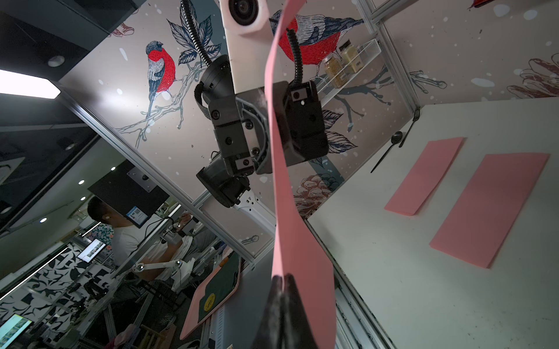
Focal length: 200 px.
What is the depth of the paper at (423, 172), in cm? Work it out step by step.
Real span ≈ 9.6 cm
Edge pixels: (413, 166), (438, 182)
Span in the image = √((438 − 413)² + (182 − 166)²) = 30 px
Depth = focal length × real span ÷ span in the image = 200 × 9.6 ÷ 30 = 64.0 cm
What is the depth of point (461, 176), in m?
0.53
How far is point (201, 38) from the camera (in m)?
0.71
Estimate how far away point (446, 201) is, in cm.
51.4
